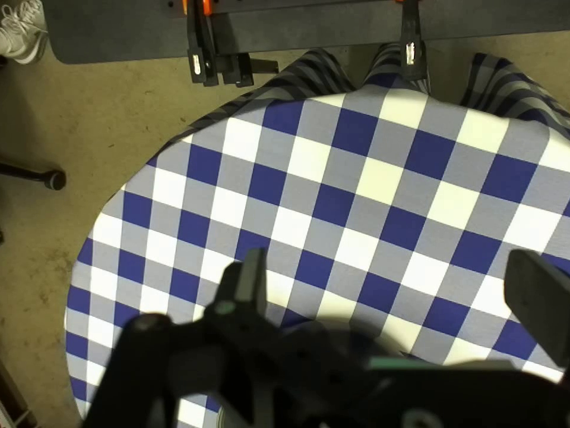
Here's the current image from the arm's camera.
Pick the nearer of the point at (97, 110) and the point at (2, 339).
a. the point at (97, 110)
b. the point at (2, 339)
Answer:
a.
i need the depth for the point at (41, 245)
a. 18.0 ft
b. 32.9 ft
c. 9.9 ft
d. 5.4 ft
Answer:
d.
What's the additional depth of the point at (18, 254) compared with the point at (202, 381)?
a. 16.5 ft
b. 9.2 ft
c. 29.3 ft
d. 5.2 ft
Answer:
d.
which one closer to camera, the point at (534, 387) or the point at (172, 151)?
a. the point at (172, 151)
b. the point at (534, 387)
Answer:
b.
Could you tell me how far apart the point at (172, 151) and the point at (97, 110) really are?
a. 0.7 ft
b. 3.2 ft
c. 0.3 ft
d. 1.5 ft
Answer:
b.
